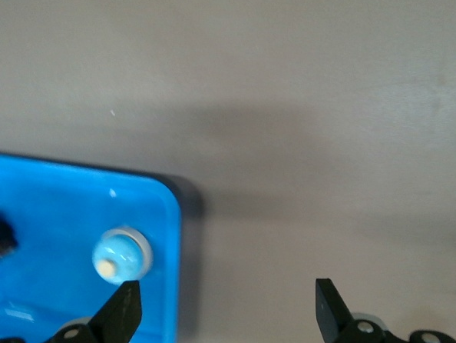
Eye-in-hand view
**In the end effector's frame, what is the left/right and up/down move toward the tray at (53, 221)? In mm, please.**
Left 235 millimetres / down 23 millimetres.

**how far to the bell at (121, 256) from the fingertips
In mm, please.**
~206 millimetres.

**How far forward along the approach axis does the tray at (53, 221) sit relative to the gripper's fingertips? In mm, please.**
~213 millimetres.

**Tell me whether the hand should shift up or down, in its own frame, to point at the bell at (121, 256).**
Down.

